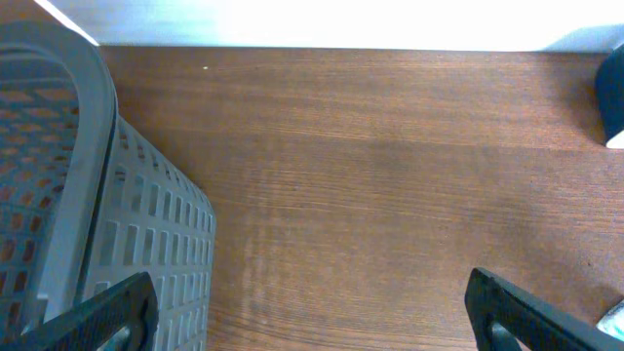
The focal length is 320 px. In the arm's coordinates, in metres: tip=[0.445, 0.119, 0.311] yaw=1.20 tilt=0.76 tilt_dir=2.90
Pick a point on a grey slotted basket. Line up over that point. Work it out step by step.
Grey slotted basket: at (97, 224)
Spot straight below the gripper: (341, 278)
Gap right in the image: about -0.122 m
Gap up in the image: about 0.028 m
Image right, in the arm's axes = (cos(yaw), sin(yaw)) = (cos(1.20), sin(1.20)) = (0.362, 0.932)
Image up, in the arm's axes = (-sin(yaw), cos(yaw)) = (-0.932, 0.362)
Move = gap right * image right + gap up * image up = -0.122 * (0.362, 0.932) + 0.028 * (-0.932, 0.362) = (-0.070, -0.104) m
Target = tip + move = (0.445, 0.119) + (-0.070, -0.104) = (0.375, 0.015) m
Distance to move = sqrt((-0.070)^2 + (-0.104)^2) = 0.125 m
Already lined up (within 0.02 m)? 0.125 >= 0.02, so no
